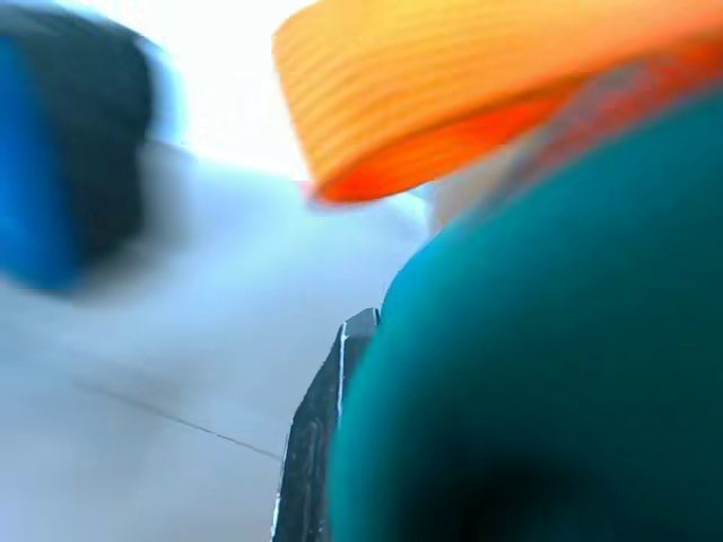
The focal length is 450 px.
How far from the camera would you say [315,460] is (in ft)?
0.21

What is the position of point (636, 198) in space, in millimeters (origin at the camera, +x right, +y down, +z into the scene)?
(32, -8, 51)

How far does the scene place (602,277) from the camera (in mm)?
52

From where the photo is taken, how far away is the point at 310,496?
0.198ft

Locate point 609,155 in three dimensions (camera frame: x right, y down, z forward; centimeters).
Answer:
(3.2, -1.4, 5.5)

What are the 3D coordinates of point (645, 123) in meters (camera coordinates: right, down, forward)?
(0.038, -0.019, 0.058)

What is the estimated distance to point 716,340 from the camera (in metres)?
0.04

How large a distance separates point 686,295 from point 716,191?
11mm

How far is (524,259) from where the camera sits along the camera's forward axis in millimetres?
57

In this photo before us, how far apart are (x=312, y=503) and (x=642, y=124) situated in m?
0.07

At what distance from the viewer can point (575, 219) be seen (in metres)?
0.05

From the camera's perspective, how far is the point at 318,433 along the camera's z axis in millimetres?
66

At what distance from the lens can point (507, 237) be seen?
0.191 feet

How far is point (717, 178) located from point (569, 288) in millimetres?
19

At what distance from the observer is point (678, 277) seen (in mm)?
47
